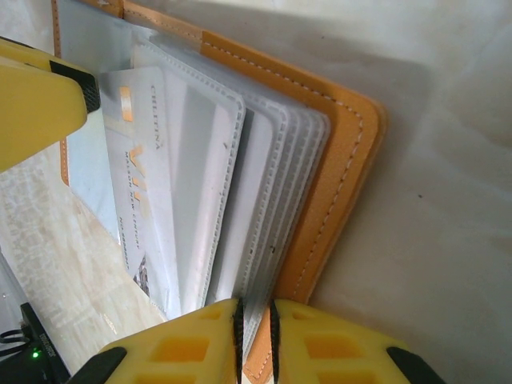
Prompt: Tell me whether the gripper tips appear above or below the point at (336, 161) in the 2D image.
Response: Below.

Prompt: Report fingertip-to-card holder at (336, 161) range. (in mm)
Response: About 52 mm.

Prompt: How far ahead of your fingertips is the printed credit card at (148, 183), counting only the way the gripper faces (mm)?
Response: About 26 mm.

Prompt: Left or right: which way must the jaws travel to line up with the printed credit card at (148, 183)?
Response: Left.

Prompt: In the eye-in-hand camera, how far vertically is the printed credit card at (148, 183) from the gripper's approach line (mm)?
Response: 31 mm up.

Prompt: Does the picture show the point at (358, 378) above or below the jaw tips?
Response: Below.

